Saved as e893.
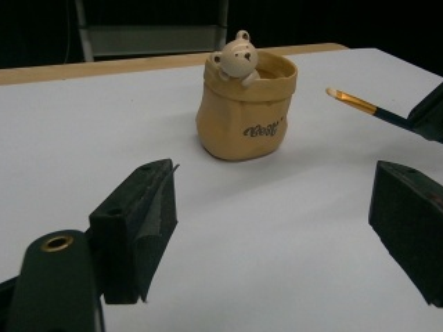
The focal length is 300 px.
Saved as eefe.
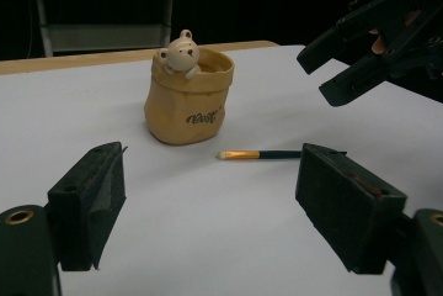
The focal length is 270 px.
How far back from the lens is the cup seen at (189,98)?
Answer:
around 0.238 m
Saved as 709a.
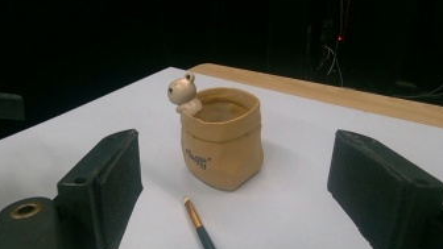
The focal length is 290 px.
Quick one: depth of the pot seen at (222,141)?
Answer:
around 0.245 m
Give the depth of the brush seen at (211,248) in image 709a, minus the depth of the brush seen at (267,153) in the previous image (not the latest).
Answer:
-0.052 m
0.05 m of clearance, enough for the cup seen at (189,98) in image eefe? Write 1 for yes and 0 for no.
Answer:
0
